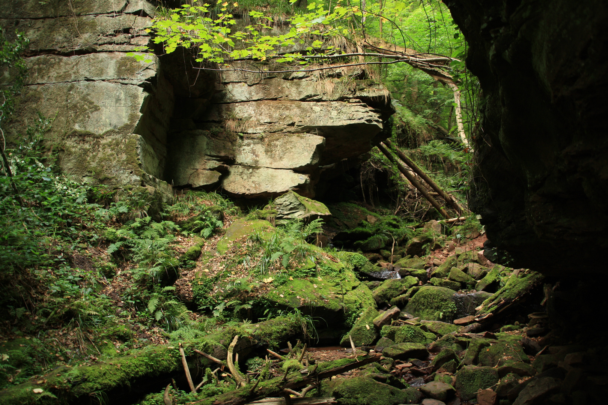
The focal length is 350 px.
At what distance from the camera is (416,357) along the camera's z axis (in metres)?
5.17

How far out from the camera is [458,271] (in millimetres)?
7867

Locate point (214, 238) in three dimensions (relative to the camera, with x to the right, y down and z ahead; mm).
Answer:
(-2004, 802, 7730)

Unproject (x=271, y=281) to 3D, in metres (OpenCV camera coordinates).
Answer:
(-0.61, 1.47, 6.43)

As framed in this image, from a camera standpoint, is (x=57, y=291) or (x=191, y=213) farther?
(x=191, y=213)

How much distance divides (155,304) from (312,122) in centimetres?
626

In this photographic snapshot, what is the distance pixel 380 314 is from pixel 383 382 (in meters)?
2.11

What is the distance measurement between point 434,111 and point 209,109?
433 inches

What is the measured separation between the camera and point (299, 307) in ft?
19.8

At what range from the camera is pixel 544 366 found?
3.85 metres

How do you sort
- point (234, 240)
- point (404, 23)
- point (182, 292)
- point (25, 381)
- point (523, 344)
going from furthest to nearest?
point (404, 23) > point (234, 240) > point (182, 292) > point (523, 344) > point (25, 381)

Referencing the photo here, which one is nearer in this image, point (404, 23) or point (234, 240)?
point (234, 240)

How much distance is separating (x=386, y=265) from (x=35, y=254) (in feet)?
26.1

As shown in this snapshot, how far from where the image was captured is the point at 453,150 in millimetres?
9867

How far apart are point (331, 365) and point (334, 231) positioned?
7.13m

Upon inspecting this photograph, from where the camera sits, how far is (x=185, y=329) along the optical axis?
17.2 ft

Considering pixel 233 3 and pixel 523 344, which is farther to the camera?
pixel 233 3

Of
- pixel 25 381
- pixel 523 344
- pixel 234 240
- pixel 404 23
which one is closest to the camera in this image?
pixel 25 381

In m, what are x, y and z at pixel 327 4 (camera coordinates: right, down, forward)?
(0.63, -5.25, 9.16)

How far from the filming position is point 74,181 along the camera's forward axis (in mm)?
7027

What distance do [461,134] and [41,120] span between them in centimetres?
1105

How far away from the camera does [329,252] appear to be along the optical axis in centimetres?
855

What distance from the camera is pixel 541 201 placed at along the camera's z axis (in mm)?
2688
